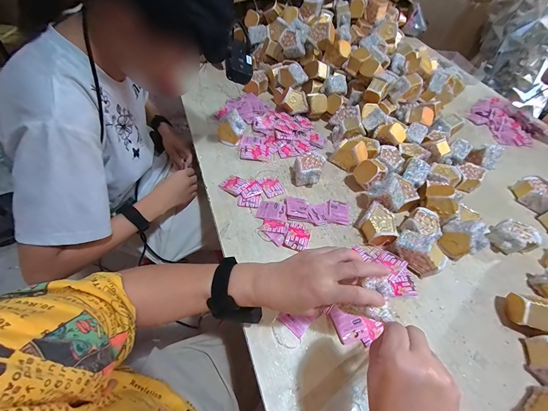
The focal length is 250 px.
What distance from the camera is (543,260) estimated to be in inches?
20.42

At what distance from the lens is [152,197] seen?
0.554m

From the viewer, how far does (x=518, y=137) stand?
76.8 cm

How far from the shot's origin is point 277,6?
0.815 meters

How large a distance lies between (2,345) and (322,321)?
1.217ft

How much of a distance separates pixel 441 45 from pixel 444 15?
0.579ft

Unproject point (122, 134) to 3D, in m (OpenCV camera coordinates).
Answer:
(-0.298, -0.140, 0.491)

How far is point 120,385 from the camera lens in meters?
0.312

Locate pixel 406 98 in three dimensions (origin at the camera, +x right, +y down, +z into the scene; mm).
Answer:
(384, -311, 723)

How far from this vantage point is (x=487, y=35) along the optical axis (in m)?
1.638

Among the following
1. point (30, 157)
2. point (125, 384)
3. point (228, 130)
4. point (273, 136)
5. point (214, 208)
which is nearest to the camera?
point (125, 384)

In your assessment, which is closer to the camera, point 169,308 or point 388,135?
point 169,308

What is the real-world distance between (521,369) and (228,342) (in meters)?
0.531

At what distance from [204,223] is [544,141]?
1100mm

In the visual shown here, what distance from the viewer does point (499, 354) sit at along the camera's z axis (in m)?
0.408

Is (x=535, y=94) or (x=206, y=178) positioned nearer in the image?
(x=206, y=178)

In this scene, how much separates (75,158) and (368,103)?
0.681 metres

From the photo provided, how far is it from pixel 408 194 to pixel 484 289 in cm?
22.6

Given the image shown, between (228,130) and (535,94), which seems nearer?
(228,130)

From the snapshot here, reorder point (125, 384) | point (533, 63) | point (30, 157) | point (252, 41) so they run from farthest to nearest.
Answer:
point (533, 63), point (252, 41), point (30, 157), point (125, 384)

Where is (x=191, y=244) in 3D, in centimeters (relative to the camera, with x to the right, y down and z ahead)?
(-22.0, 10.5, 66.2)

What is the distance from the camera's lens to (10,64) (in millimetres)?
368

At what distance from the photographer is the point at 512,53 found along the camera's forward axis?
151.7 cm
